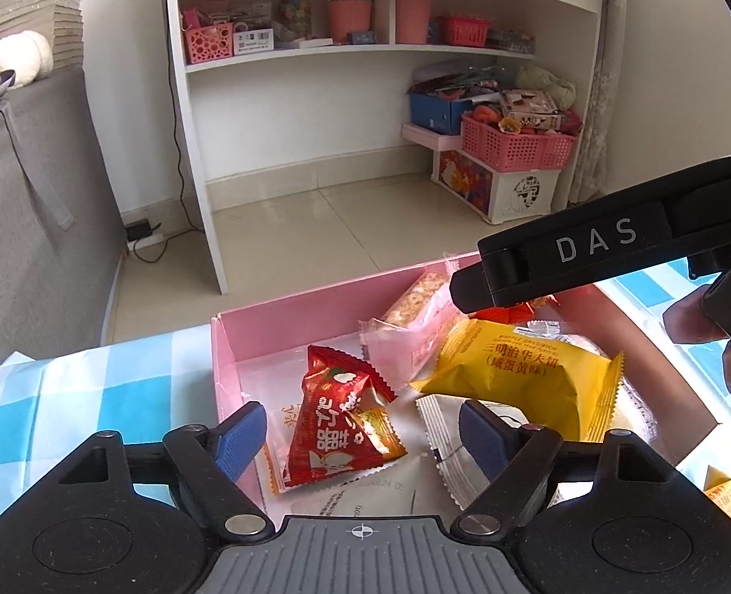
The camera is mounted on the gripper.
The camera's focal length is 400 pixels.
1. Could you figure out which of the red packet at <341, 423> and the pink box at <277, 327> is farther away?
The pink box.
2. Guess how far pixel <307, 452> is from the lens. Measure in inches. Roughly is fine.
Approx. 7 in.
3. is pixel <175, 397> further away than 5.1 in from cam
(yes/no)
Yes.
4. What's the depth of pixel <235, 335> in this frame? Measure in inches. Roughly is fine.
Approx. 10 in.
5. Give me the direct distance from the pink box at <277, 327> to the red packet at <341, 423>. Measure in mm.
Approx. 99 mm.
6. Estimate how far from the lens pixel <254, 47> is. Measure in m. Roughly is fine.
Approx. 0.76 m.
